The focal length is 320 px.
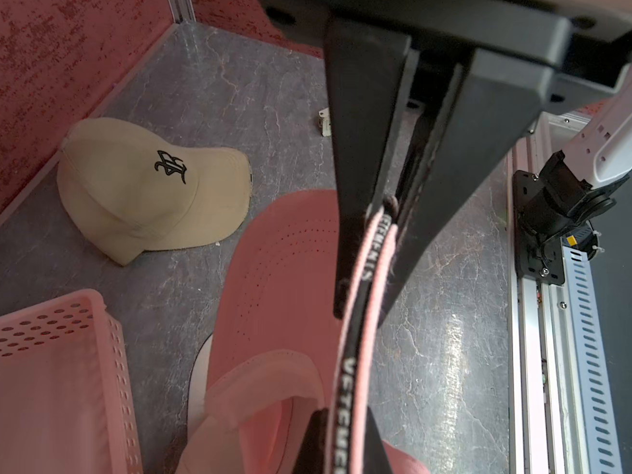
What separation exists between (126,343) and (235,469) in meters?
0.228

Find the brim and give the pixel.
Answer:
[276, 271]

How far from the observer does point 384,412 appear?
0.382 metres

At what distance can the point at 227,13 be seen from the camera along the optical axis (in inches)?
28.84

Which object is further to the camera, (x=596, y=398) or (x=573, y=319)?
(x=573, y=319)

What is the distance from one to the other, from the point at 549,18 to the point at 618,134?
1.194ft

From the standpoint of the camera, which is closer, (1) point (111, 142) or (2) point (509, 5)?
(2) point (509, 5)

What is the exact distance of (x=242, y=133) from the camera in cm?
57.8

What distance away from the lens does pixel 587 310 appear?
17.69 inches

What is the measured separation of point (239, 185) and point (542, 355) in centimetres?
47.9

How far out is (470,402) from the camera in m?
0.390

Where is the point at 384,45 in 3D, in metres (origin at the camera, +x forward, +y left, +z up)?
(0.075, -0.016, 0.042)

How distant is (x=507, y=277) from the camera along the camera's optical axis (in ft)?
1.547

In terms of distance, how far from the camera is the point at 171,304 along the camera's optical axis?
17.02 inches

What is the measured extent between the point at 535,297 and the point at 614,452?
0.188 metres

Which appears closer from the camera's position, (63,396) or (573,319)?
(63,396)

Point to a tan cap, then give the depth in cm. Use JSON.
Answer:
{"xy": [150, 189], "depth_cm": 43.1}

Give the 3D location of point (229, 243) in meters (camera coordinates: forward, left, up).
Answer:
(0.477, 0.122, -0.009)

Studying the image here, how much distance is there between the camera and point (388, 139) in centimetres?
8.4
